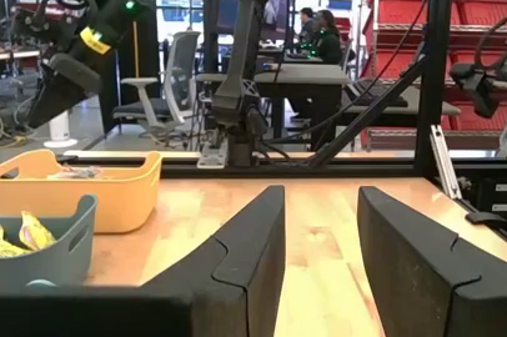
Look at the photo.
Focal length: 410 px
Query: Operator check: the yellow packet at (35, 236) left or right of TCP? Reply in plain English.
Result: With the gripper as reference, the yellow packet at (35, 236) sits to the left.
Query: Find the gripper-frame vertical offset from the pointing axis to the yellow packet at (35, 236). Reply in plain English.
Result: The TCP, moving up or down in gripper coordinates to center on the yellow packet at (35, 236), needs to go 17.7 centimeters down.
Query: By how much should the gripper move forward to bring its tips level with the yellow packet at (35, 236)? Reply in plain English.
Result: Projected onto the approach axis, the distance from the fingertips to the yellow packet at (35, 236) comes to 23.8 centimeters.
